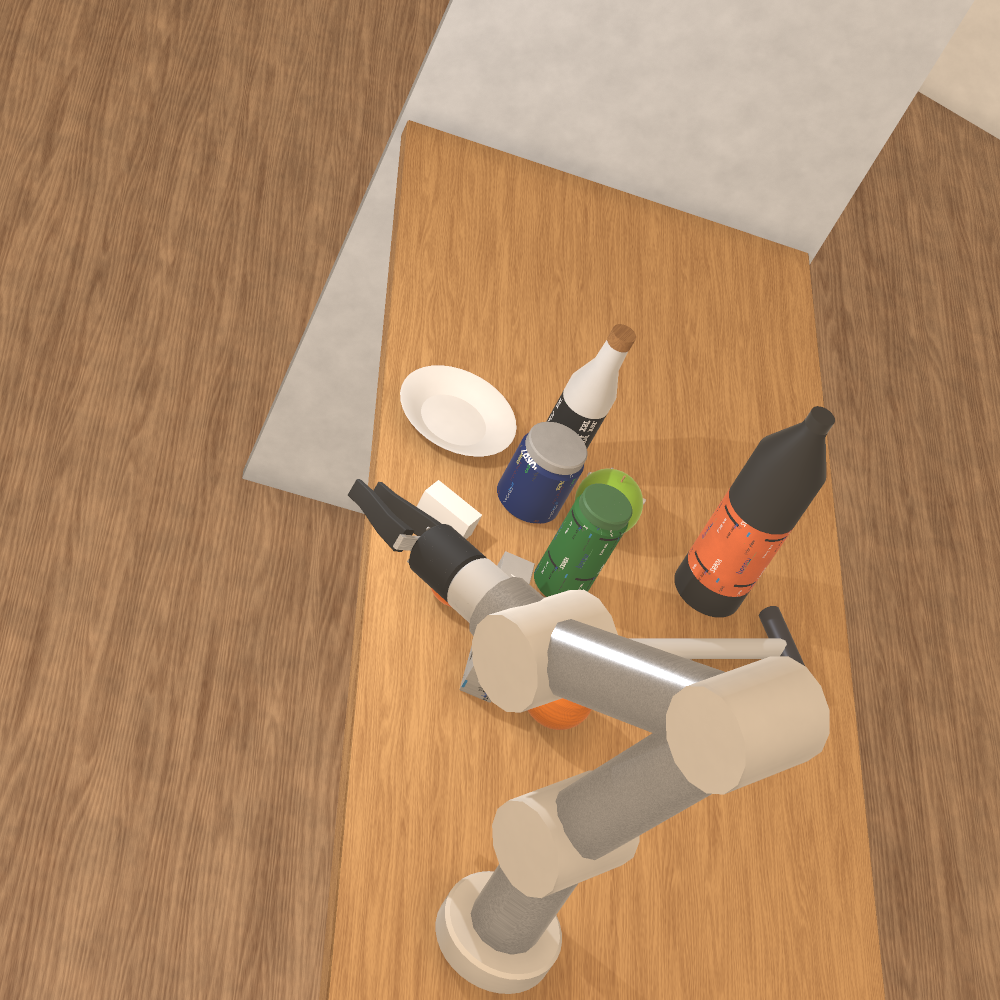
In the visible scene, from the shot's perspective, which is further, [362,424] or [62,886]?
[362,424]

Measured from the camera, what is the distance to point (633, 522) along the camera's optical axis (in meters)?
2.85

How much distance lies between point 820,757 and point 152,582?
1.24 m

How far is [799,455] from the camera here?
8.845ft

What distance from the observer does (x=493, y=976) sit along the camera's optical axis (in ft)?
7.71

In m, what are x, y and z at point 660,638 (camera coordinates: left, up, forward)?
(-0.187, -0.161, 2.769)

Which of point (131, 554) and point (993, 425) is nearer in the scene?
point (131, 554)

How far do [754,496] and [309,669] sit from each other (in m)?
1.07

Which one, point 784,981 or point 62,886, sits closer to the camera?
point 784,981

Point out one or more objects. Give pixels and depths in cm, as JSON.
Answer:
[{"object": "jar", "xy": [584, 540], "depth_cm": 270.0}]

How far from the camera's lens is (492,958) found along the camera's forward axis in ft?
7.73

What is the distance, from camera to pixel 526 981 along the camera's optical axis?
236.4cm

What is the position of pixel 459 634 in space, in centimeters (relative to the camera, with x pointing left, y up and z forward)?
(4.6, -15.2, 268.6)

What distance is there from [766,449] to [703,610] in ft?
0.80

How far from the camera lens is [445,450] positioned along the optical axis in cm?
288.4

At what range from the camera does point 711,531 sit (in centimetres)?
280.6

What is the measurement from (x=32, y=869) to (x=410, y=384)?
861mm

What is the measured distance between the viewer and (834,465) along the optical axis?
4414 millimetres
